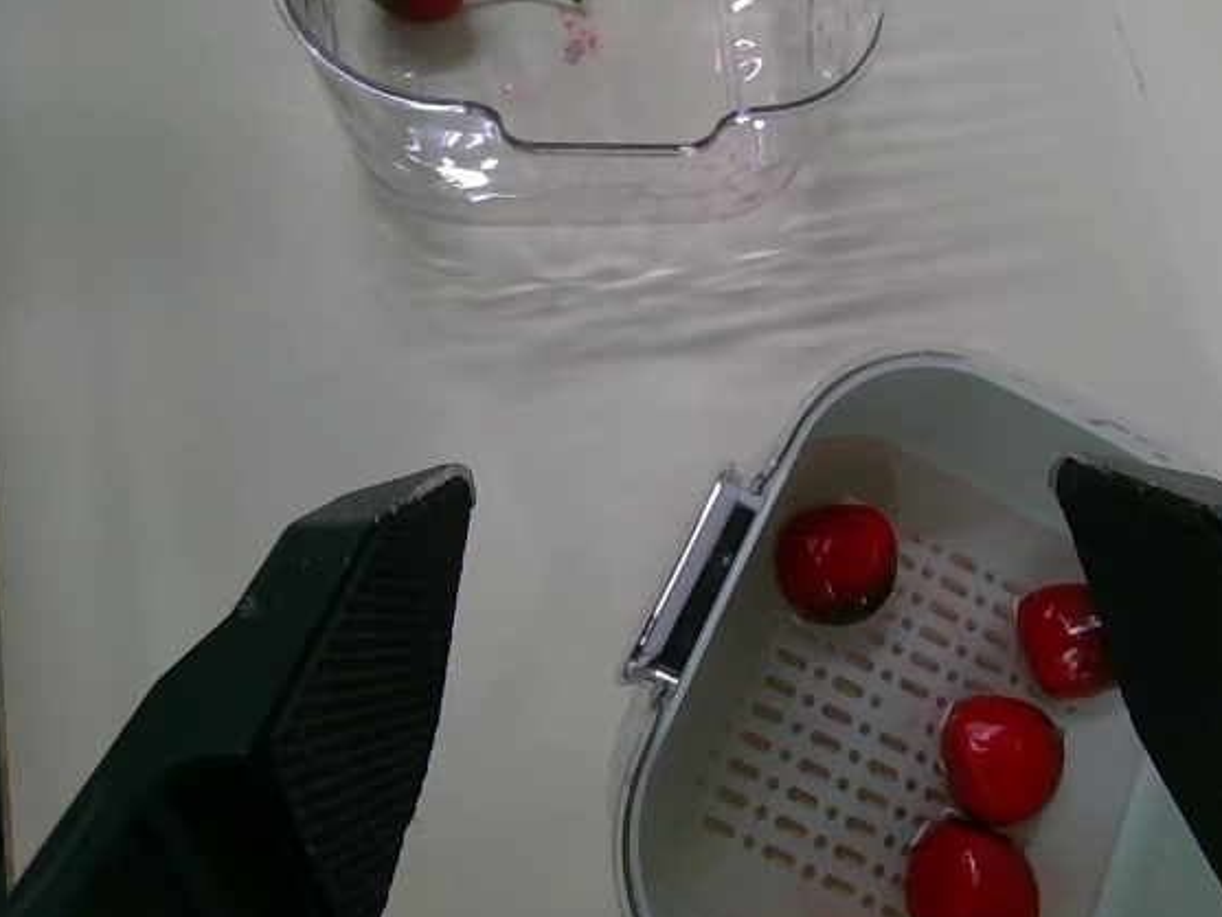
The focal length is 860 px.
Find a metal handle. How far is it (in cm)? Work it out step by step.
Location: (674, 626)
Endpoints: (646, 682), (743, 490)
Span in the image = sqrt((743 - 646)^2 + (682 - 490)^2) = 215 px
Physical span ≈ 4.5 cm
Depth = focal length * physical span / span in the image = 860 * 4.5 / 215 = 18.0 cm
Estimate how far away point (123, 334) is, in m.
0.241
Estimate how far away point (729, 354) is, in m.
0.269
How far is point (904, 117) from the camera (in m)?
0.299
